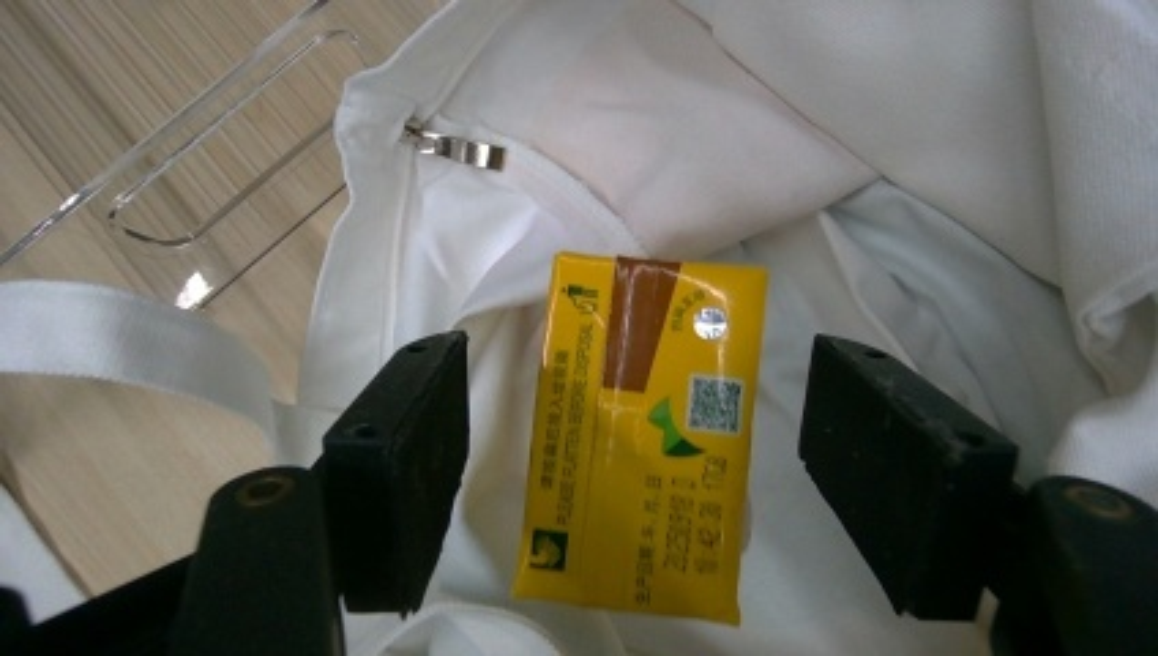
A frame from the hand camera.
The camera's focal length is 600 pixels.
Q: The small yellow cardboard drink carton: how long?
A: 61 millimetres
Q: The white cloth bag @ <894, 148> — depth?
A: 170 millimetres
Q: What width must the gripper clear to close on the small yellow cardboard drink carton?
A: 38 millimetres
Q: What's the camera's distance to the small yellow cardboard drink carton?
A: 104 millimetres
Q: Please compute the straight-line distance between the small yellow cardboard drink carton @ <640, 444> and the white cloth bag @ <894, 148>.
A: 126 millimetres
